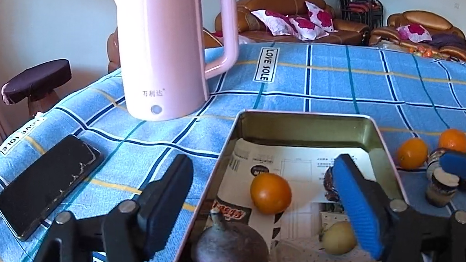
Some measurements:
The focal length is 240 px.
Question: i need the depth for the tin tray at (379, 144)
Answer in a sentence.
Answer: From where the picture was taken, the tin tray at (379, 144) is about 8.3 inches away.

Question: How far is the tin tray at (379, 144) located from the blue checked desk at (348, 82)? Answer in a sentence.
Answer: Measured in 3D, the distance from the tin tray at (379, 144) to the blue checked desk at (348, 82) is 8.2 inches.

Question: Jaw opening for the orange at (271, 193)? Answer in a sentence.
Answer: A grasp on the orange at (271, 193) requires a jaw opening of about 1.4 inches.

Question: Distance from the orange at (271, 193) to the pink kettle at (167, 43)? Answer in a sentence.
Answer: The straight-line distance between the pink kettle at (167, 43) and the orange at (271, 193) is 9.3 inches.

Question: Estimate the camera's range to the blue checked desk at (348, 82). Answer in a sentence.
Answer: The blue checked desk at (348, 82) sits 15.9 inches from the camera.

